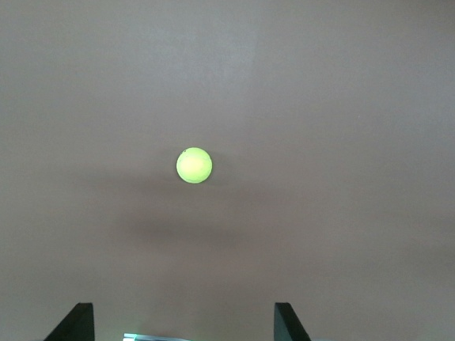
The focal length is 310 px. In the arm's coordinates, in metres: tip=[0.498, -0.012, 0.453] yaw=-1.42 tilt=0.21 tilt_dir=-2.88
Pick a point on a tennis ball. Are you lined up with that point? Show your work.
Tennis ball: at (194, 161)
Spot straight below the gripper: (192, 159)
Gap right in the picture ≈ 0.003 m
Gap up in the picture ≈ -0.002 m
Picture right, in the arm's axes = (cos(yaw), sin(yaw)) = (cos(-1.42), sin(-1.42)) = (0.150, -0.989)
Picture up, in the arm's axes = (-sin(yaw), cos(yaw)) = (0.989, 0.150)
Move = gap right × picture right + gap up × picture up = 0.003 × (0.150, -0.989) + (-0.002) × (0.989, 0.150) = (-0.002, -0.003) m
New position = tip + move = (0.498, -0.012) + (-0.002, -0.003) = (0.496, -0.015) m
Length of the move = √((-0.002)² + (-0.003)²) = 0.004 m
Lined up (within 0.02 m)? 0.004 < 0.02, so yes
